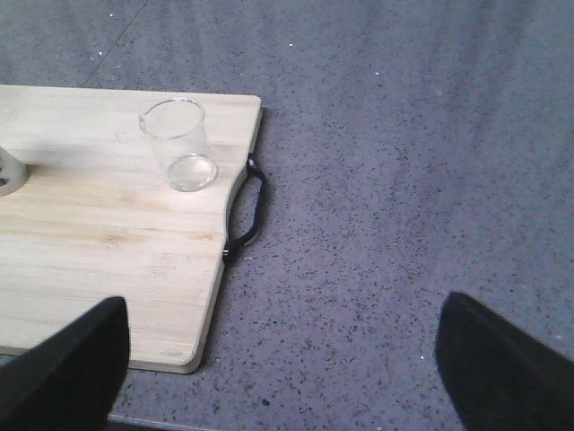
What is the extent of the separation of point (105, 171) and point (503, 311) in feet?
1.086

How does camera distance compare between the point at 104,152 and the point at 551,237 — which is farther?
the point at 104,152

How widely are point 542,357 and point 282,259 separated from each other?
261mm

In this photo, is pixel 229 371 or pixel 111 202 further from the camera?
pixel 111 202

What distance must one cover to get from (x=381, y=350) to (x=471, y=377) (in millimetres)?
210

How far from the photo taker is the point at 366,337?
0.964 ft

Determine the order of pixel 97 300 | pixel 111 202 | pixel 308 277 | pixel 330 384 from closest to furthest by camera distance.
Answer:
pixel 330 384 → pixel 97 300 → pixel 308 277 → pixel 111 202

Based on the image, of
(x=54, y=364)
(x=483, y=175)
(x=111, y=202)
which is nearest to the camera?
(x=54, y=364)

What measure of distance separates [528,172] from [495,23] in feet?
0.884

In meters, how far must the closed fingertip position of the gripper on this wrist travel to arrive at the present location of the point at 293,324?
0.190

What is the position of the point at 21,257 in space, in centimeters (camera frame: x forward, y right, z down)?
(32.2, -19.5, 3.7)

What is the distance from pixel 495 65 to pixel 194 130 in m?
0.364

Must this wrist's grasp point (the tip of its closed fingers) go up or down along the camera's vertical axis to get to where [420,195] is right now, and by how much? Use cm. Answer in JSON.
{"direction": "up", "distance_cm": 4.1}

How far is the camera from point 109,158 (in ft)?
1.286

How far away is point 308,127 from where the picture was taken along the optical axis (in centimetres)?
43.9

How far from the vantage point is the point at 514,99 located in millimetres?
459

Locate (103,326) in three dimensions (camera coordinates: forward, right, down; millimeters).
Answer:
(92, -39, 25)

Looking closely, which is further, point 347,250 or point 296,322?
point 347,250

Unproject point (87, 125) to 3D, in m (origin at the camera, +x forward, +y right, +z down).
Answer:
(0.423, -0.194, -0.077)

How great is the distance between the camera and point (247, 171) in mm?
392

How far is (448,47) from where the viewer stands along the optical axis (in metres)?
0.529

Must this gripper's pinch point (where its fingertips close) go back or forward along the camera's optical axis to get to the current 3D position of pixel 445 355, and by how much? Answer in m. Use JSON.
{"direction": "back", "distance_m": 0.018}

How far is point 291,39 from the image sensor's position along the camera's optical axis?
21.76 inches

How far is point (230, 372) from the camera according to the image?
28.0cm

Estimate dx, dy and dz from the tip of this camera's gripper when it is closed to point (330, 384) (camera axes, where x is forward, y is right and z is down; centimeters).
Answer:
(15.7, 2.4, 7.9)

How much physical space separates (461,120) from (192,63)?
31.0 centimetres

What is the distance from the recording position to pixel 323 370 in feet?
0.918
